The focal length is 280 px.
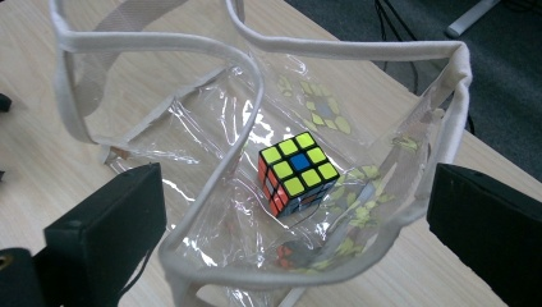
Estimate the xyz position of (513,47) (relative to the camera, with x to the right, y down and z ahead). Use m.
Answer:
(1.234, -0.535, 1.404)

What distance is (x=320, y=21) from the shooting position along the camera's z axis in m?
1.37

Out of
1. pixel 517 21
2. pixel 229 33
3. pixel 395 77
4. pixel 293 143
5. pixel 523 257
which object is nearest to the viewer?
pixel 523 257

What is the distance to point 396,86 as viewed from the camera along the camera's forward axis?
390 millimetres

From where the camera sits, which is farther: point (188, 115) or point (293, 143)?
point (188, 115)

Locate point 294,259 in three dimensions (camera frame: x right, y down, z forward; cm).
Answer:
(2.4, 10.5, 27.6)

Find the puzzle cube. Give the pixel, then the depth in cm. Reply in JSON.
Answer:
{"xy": [297, 172], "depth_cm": 25.7}

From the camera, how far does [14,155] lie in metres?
0.30

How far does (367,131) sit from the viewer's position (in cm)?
35.3

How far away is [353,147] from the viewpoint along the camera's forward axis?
1.117 ft

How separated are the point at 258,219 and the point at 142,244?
22.4 centimetres

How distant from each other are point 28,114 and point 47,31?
0.438 feet

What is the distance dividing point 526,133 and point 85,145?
5.163 ft

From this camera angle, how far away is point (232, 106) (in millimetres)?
348

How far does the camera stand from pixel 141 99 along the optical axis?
0.34 meters

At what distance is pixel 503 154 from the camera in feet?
3.72

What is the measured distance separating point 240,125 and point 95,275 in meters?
0.29

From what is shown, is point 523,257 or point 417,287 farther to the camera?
point 417,287
